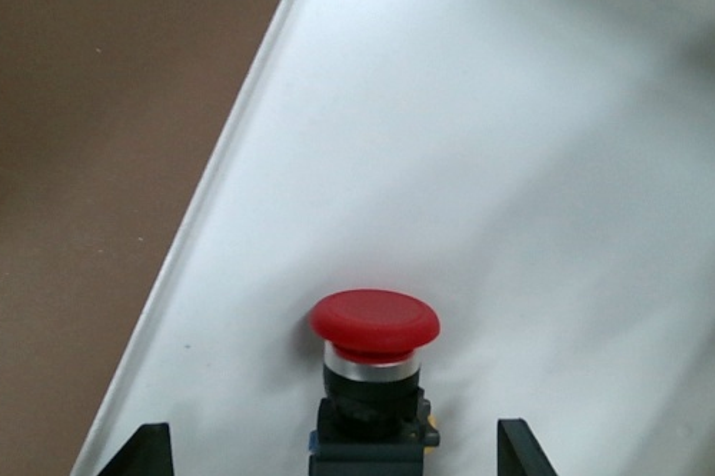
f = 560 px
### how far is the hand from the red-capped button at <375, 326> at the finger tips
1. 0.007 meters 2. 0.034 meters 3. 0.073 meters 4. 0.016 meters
2

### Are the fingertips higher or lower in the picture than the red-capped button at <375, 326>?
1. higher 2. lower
2

